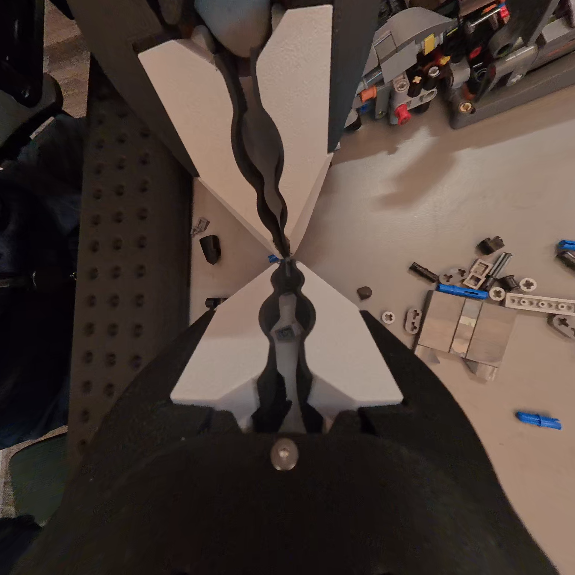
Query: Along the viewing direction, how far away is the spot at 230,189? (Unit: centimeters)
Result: 10.9 centimetres.
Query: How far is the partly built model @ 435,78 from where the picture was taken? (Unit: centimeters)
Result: 12.8 centimetres.
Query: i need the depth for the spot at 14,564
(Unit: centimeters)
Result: 16.5 centimetres.
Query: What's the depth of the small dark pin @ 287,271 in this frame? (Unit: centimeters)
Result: 13.4 centimetres.
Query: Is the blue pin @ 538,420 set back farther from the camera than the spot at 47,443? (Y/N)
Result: N.
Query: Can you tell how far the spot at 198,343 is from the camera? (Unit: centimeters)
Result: 8.0 centimetres.
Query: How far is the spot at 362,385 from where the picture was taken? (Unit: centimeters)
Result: 6.7 centimetres.
